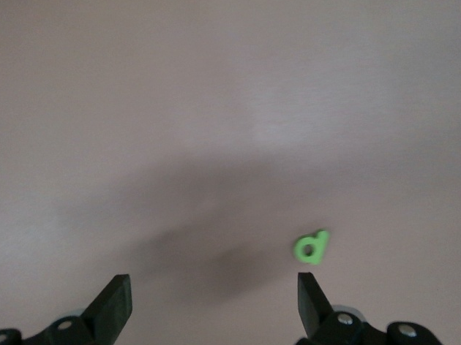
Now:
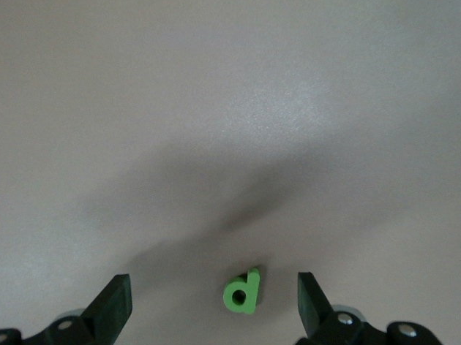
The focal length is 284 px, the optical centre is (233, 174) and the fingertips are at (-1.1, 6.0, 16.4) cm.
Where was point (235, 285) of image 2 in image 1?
[306, 239]
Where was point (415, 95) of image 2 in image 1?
out of view
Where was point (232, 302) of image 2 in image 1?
[302, 254]
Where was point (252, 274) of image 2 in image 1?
[321, 232]
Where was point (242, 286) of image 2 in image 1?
[313, 241]
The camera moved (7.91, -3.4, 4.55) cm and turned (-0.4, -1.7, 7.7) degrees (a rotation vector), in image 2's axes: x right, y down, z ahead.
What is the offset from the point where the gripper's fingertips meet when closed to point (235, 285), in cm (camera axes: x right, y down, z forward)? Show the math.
Same point in image 1: (306, 239)
Lens distortion: small
Corrected for the turn = (306, 239) rotated by (0.4, 1.7, -7.7) degrees = (323, 226)
Disparity in x = 323 - 235 = 88 px
Pixels from centre = 323 - 233 = 90 px
Depth = (focal length * move right - pixels from centre * move ahead) / disparity = (284 * 7.91 - 90 * 4.55) / 88 = (2246.44 - 409.5) / 88 = 1836.94 / 88 = 20.9 cm
Right of the camera = (x - centre x) * depth / focal length = (235 - 233) * 20.9 / 284 = 0.1 cm
Down from the camera = (y - centre y) * depth / focal length = (285 - 174) * 20.9 / 284 = 8.2 cm
From the fingertips = (right, down, depth) - fingertips = (0.1, 8.2, 20.9) - (-1.1, 6.0, 16.4) = (1.2, 2.2, 4.5) cm
Is that point where the fingertips would close? no
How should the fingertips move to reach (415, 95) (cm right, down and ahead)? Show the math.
Same point in image 1: out of view, so can't triangulate
Estimated depth: about 19.5 cm
Right of the camera = (x - centre x) * depth / focal length = (415 - 233) * 19.5 / 284 = 12.5 cm
Down from the camera = (y - centre y) * depth / focal length = (95 - 174) * 19.5 / 284 = -5.4 cm
From the fingertips = (right, down, depth) - fingertips = (12.5, -5.4, 19.5) - (-1.1, 6.0, 16.4) = (13.6, -11.4, 3.1) cm
Is that point where the fingertips would close? no
